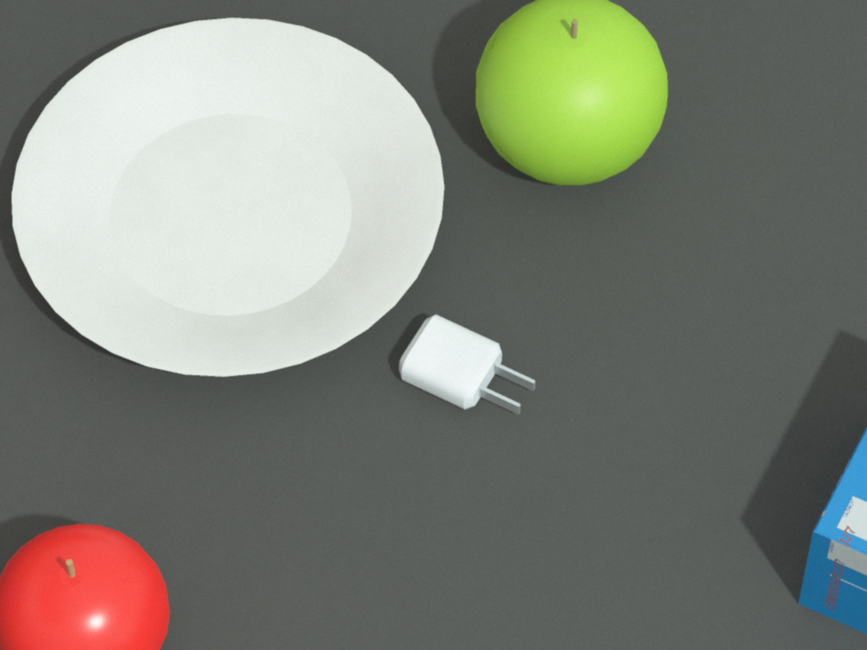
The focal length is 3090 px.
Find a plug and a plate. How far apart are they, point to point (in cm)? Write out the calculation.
Plug: pixel (457, 365), depth ~ 126.6 cm
Plate: pixel (228, 196), depth ~ 132.6 cm
Difference across the image ~ 12.1 cm
Depth difference = 132.6 - 126.6 = 6.0 cm
Total distance = sqrt(difference across the image**2 + depth difference**2) = sqrt(12.1**2 + 6.0**2) = 13.5 cm
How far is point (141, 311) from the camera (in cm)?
129.0
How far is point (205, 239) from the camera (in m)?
1.314
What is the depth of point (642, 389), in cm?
127.8
